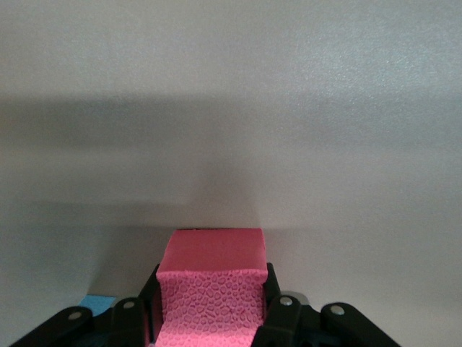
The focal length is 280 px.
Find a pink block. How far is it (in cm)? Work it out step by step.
Position in the image: (212, 274)
Opposite edges: (161, 288), (262, 288)
Size in pixels = 262 - 161 = 101 px
Physical size ≈ 4.9 cm
Distance = focal length · physical size / size in pixels = 280 · 4.9 / 101 = 13.6 cm
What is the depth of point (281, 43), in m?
0.156
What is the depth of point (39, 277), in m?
0.206
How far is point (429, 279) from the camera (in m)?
0.191
